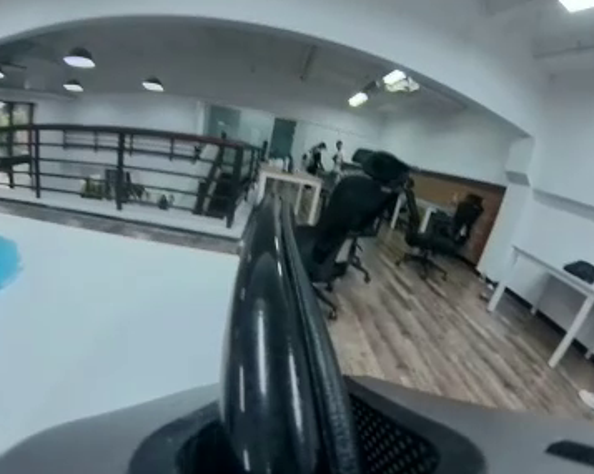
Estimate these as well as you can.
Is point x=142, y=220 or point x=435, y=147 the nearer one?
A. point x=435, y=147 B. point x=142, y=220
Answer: B.
